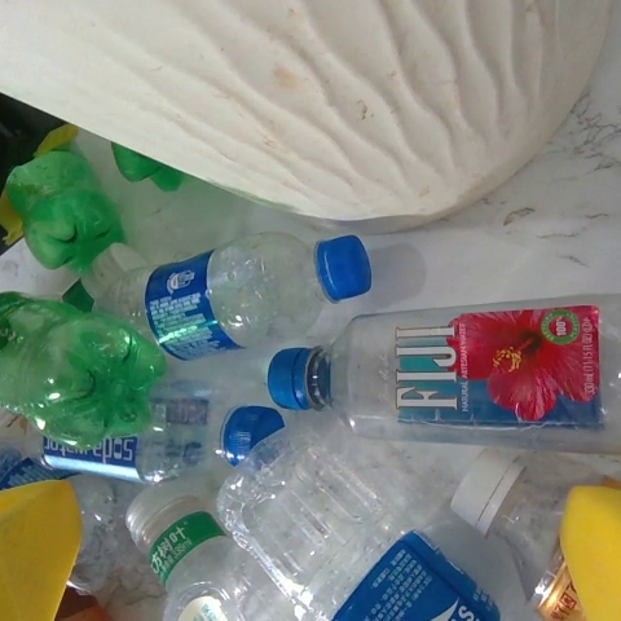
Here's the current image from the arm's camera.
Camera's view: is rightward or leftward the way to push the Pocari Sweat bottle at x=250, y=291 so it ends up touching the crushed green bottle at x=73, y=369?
leftward
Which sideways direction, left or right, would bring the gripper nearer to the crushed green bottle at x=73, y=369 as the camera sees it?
left
